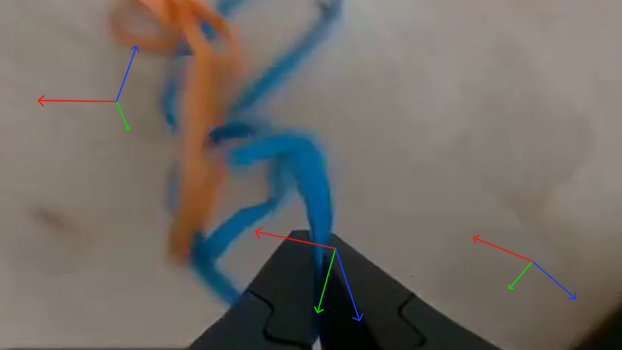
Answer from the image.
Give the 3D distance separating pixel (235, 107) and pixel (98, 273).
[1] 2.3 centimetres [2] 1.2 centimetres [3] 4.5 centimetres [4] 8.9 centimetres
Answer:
4
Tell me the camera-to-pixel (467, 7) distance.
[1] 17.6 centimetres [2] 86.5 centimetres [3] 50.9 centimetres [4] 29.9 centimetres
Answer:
1
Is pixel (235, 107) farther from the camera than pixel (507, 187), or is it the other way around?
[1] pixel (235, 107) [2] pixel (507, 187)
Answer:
2
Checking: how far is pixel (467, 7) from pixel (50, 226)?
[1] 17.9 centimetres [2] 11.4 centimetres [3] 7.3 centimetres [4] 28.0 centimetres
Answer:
1
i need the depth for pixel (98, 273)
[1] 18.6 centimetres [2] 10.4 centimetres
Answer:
1
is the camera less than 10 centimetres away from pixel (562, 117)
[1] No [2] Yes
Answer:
1
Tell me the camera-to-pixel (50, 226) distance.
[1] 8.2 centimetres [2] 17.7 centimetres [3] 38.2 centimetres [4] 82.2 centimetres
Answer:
2
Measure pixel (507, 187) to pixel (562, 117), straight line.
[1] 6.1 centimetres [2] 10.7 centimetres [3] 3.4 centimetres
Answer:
3
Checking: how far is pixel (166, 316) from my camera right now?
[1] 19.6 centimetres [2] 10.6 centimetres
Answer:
1
